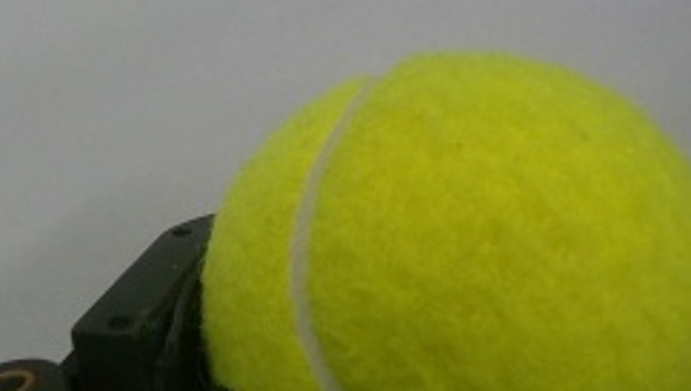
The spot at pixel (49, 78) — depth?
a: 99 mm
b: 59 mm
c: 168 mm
c: 168 mm
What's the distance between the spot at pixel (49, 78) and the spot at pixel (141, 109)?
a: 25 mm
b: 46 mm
a: 25 mm
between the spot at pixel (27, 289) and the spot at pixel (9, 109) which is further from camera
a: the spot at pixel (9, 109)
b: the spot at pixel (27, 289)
a: the spot at pixel (9, 109)
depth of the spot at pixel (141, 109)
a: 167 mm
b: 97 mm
a: 167 mm
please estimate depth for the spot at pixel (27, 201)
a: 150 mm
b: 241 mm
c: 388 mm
a: 150 mm
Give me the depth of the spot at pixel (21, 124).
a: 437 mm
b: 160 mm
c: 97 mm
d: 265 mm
b: 160 mm
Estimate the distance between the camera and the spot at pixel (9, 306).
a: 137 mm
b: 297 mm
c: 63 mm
a: 137 mm
